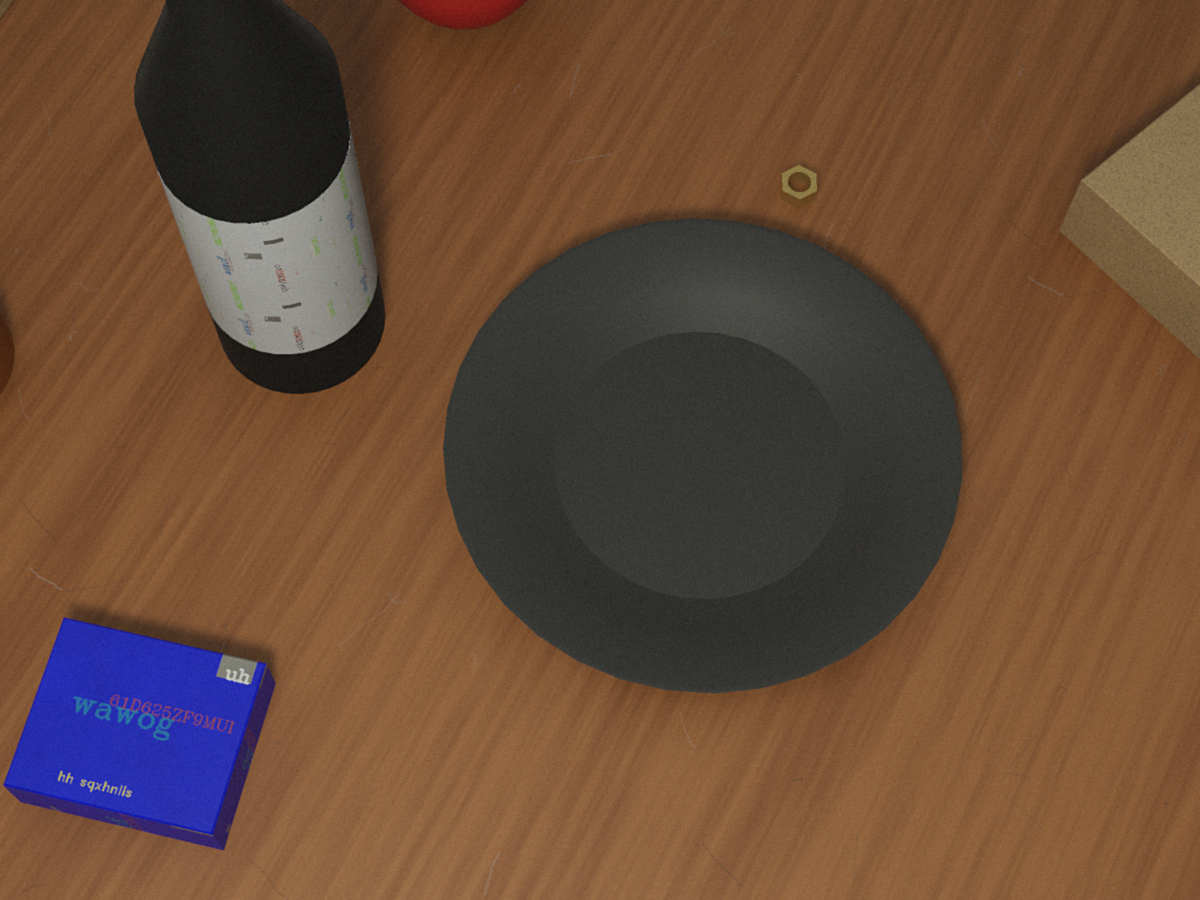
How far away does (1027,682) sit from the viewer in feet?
2.774

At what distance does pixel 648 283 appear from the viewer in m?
0.907

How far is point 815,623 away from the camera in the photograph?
2.754 ft

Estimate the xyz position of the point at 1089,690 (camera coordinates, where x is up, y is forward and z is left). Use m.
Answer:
(-0.101, 0.844, -0.206)

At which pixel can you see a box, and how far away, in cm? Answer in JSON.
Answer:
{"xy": [141, 733], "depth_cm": 80.4}

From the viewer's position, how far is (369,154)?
37.33 inches

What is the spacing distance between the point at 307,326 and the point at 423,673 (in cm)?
15.4

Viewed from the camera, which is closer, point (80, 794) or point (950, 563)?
point (80, 794)

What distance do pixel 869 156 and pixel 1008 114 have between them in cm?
7.2

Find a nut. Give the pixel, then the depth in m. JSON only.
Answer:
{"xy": [798, 177], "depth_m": 0.940}

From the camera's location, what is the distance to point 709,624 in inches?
33.29

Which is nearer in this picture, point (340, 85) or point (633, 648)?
point (340, 85)

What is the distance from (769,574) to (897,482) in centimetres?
6.9

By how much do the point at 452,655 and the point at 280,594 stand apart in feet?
0.260

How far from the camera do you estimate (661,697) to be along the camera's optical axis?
842mm

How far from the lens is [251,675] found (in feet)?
2.672

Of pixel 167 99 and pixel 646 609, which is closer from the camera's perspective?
pixel 167 99

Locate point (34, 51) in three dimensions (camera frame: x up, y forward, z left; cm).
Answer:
(19.3, 97.1, 27.3)

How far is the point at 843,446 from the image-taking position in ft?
2.902
